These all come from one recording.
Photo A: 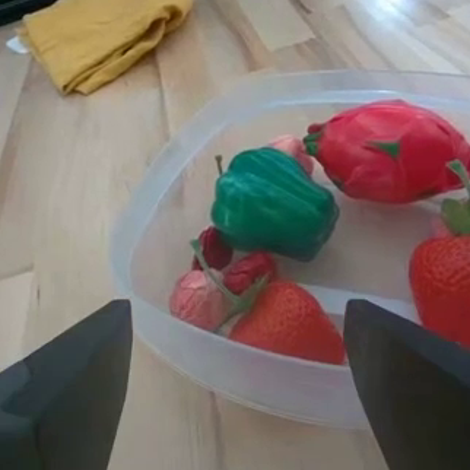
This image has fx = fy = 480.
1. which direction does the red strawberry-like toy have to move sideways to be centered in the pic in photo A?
left
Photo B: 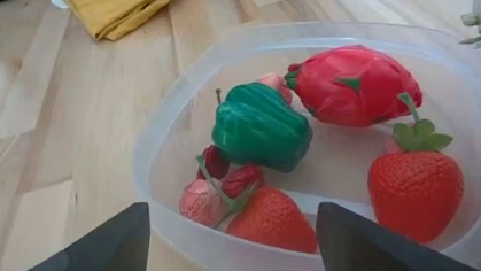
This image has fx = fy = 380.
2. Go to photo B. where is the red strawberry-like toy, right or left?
right
